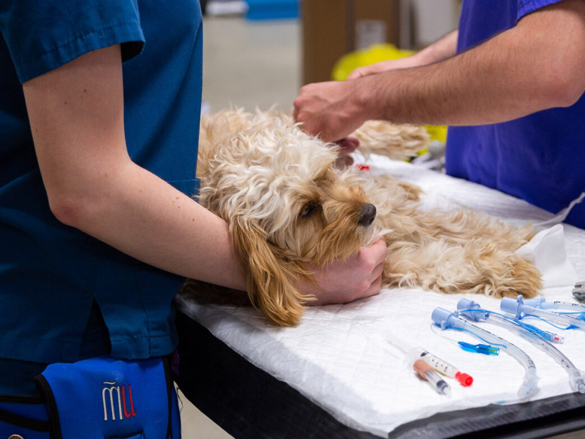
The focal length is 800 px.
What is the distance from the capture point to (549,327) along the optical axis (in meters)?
1.09

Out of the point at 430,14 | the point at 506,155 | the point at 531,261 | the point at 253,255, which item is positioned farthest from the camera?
the point at 430,14

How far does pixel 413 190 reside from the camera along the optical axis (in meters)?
1.66

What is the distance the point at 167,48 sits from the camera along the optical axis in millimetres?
1026

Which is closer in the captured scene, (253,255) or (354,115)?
(253,255)

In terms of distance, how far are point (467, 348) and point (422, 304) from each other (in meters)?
0.20

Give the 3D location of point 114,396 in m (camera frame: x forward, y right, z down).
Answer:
(1.04, -0.23, 0.23)

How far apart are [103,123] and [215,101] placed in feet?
18.1

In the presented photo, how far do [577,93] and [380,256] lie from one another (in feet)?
1.39

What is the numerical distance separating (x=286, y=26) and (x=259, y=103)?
13.3ft

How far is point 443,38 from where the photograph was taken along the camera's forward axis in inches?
76.2

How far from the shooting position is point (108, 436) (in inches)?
41.1

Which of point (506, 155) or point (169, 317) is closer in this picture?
point (169, 317)

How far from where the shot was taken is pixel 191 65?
1.07 metres

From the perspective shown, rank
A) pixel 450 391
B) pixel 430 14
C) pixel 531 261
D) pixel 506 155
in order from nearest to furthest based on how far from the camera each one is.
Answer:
pixel 450 391
pixel 531 261
pixel 506 155
pixel 430 14

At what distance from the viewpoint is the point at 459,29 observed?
173 cm

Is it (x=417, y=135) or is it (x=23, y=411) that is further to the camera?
(x=417, y=135)

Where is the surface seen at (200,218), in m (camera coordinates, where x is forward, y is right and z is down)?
(1.06, -0.12, 0.00)

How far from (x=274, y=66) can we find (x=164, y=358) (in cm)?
660

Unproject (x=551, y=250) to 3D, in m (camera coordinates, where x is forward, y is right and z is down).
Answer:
(1.32, 0.43, 0.05)

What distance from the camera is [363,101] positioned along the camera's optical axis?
1473 millimetres

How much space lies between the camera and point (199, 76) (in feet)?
3.62

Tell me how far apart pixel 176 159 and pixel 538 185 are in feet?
2.87
